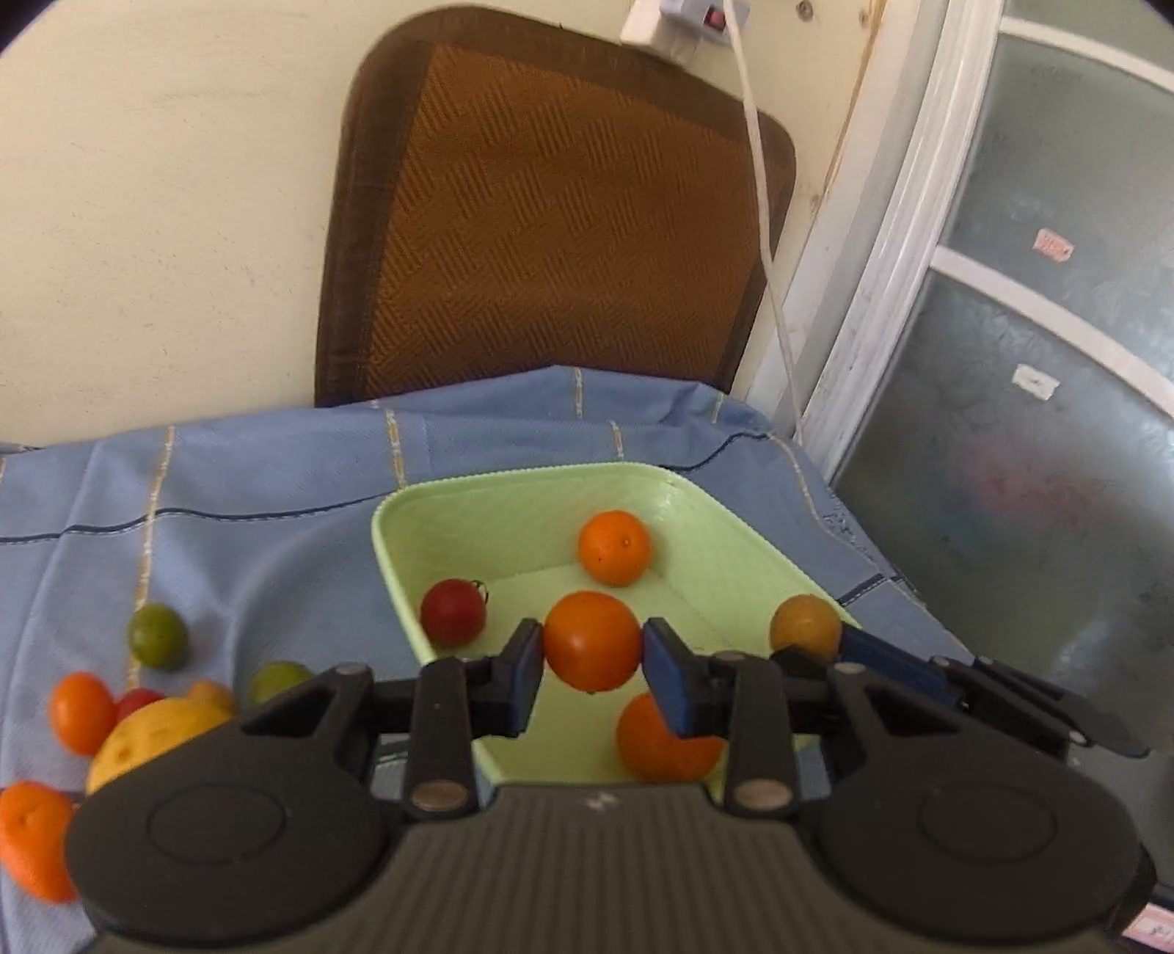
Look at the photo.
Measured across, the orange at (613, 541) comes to 3.7 cm.
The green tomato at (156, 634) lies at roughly 15.5 cm from the camera.
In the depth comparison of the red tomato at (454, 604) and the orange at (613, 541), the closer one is the red tomato.
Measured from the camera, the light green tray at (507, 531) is 26.1 cm away.
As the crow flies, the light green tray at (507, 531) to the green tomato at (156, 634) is 17.0 cm.
